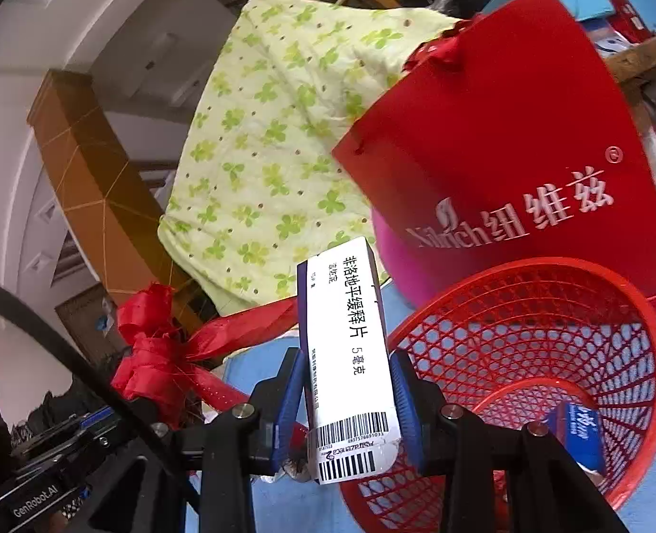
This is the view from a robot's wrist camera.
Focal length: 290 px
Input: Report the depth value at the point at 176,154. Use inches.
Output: 140.2 inches
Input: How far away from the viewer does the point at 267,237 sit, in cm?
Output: 116.8 centimetres
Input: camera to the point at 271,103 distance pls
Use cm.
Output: 105.4 centimetres
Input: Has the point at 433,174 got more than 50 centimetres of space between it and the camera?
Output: No
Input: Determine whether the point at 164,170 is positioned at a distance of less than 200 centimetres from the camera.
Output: No
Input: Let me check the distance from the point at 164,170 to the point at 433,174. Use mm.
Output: 4393 millimetres
